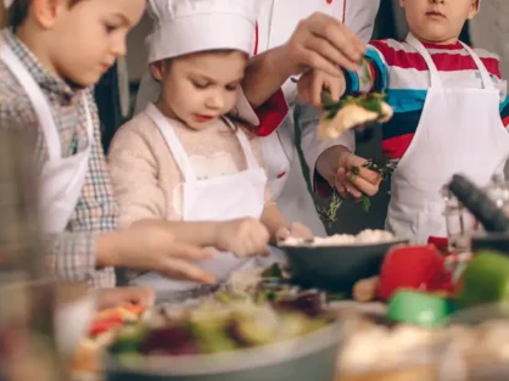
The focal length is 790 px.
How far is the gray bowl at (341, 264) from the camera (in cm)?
93.7
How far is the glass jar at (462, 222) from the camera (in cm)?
111.5
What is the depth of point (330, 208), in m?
1.609
